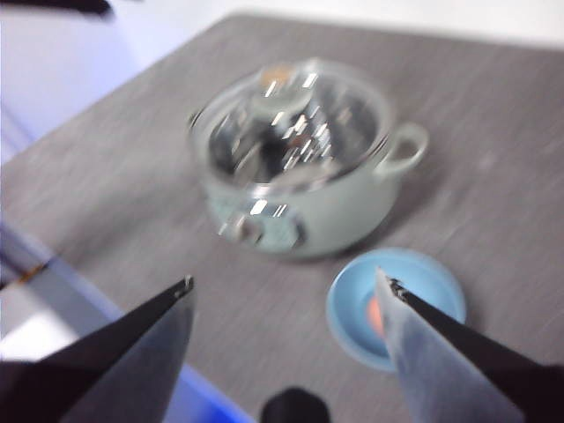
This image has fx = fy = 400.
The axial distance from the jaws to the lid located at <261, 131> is 43.2 cm.
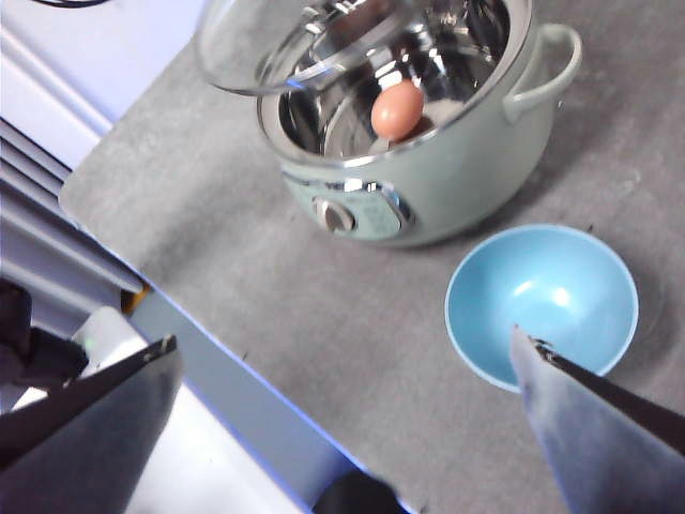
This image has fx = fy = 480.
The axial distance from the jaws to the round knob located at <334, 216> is 26.1 cm.
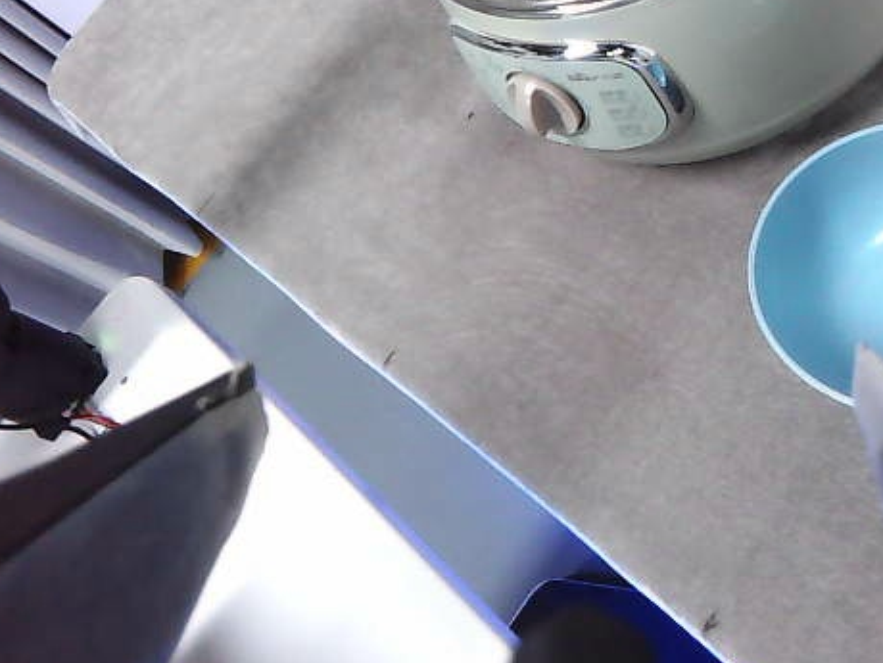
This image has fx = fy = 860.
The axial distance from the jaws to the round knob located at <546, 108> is 26.4 cm.
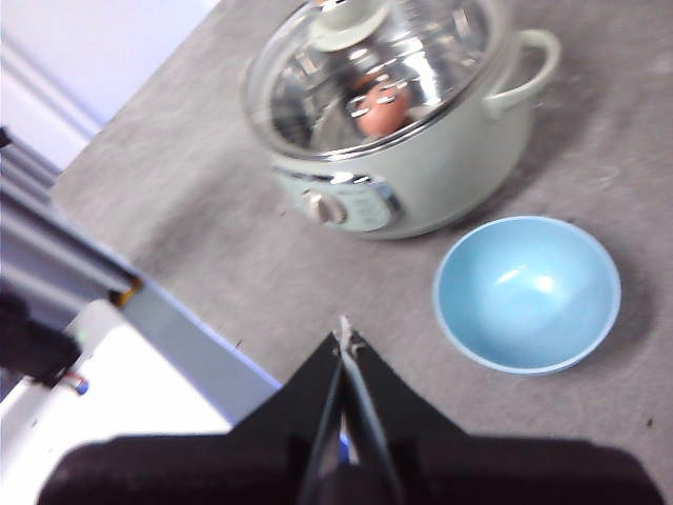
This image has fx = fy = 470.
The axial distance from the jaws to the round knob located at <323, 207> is 26.8 cm.
